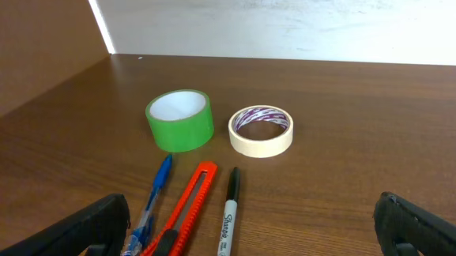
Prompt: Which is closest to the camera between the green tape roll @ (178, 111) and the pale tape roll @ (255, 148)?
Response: The pale tape roll.

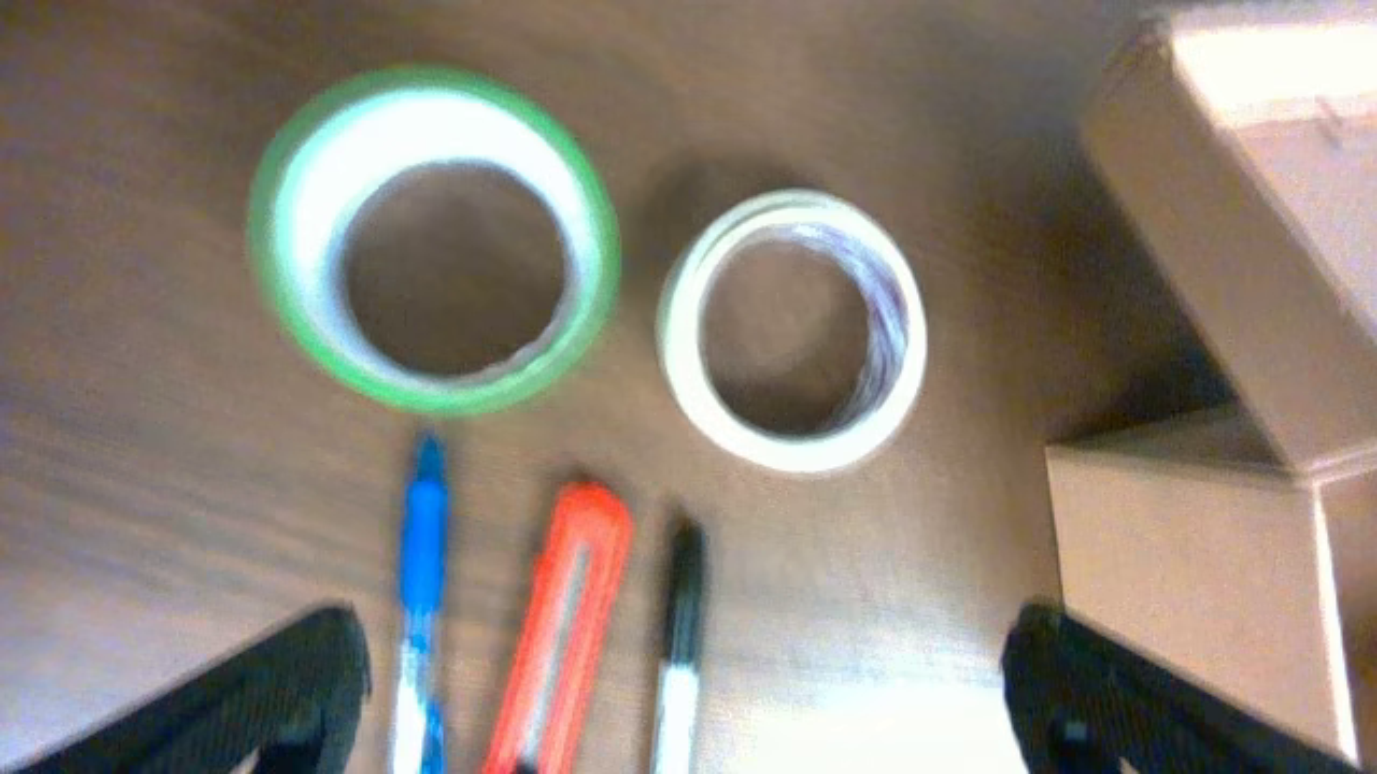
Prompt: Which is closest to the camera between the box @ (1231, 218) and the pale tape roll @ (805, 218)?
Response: The box.

